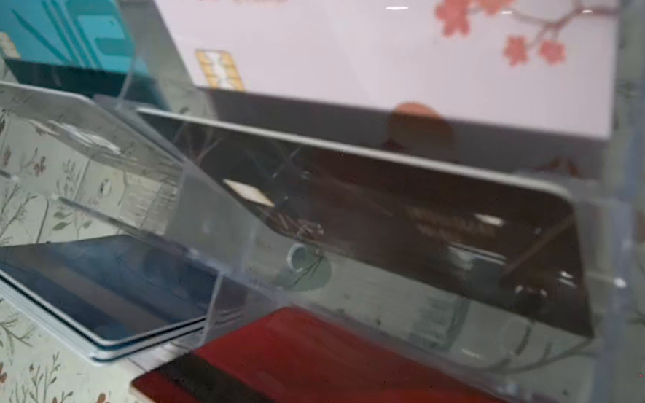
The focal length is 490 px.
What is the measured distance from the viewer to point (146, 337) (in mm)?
135

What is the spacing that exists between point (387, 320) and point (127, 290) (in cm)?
8.2

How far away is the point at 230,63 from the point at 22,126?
0.31 m

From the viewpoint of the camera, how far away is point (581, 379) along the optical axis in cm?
12.9

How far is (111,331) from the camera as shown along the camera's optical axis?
13.3cm

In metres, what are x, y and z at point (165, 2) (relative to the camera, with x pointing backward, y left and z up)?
(-0.099, 0.030, 0.037)

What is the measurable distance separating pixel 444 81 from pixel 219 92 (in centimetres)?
5.6

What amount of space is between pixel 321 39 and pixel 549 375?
0.11m

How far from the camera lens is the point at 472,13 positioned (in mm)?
61

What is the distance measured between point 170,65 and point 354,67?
5.5 centimetres

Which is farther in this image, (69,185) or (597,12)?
(69,185)

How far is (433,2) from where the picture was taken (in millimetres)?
64

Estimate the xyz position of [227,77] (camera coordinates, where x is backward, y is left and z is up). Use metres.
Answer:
(-0.103, 0.019, 0.024)

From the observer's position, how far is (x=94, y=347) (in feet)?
0.42

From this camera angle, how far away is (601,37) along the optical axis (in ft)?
0.17

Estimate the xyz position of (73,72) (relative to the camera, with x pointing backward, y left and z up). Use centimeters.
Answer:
(-15.0, 7.1, 3.5)

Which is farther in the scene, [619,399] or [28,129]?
[28,129]

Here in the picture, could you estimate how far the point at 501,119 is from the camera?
6.8cm

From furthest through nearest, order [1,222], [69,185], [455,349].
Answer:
[1,222] > [69,185] > [455,349]

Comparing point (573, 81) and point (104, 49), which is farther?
point (104, 49)

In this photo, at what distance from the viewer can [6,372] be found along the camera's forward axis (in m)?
0.29

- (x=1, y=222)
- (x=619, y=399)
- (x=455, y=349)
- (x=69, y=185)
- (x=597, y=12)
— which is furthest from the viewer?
(x=1, y=222)
